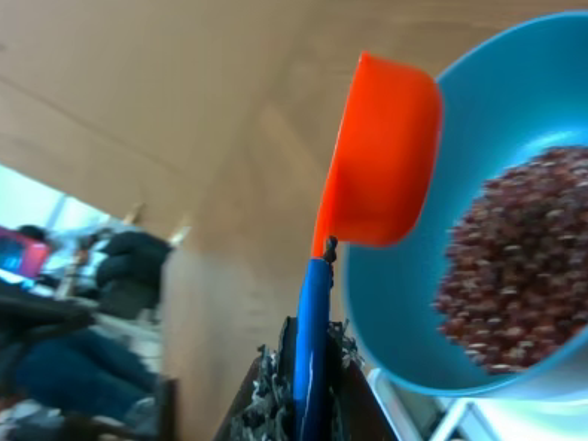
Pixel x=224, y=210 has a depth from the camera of 86.1 centimetres.
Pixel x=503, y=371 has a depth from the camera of 20.5 centimetres.
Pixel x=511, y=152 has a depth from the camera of 25.8 centimetres.
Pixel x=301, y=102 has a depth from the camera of 76.4 centimetres.
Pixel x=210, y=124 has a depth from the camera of 96.3 centimetres.
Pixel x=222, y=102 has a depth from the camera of 94.5 centimetres.
